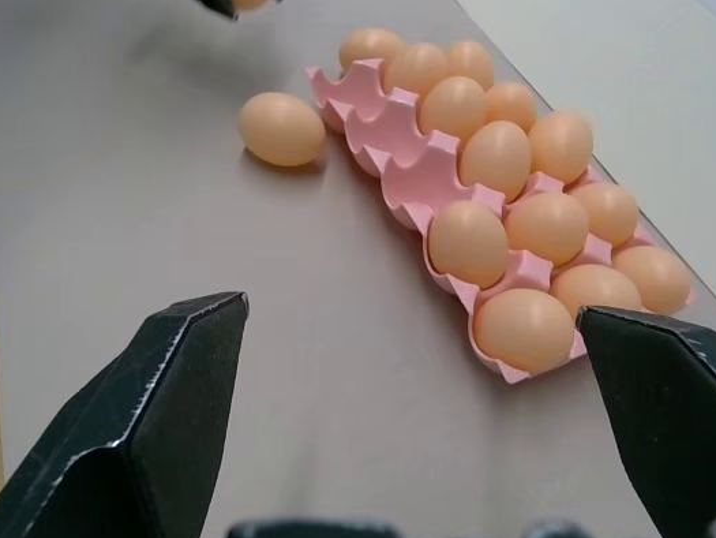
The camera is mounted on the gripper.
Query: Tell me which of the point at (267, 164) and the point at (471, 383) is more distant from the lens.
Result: the point at (267, 164)
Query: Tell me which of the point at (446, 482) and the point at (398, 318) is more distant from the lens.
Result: the point at (398, 318)
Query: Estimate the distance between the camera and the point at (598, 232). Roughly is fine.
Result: 29 cm
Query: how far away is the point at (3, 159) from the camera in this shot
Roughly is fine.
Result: 30 cm
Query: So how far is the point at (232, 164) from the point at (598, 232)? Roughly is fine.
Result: 21 cm
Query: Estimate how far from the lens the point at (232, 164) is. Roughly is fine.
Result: 32 cm
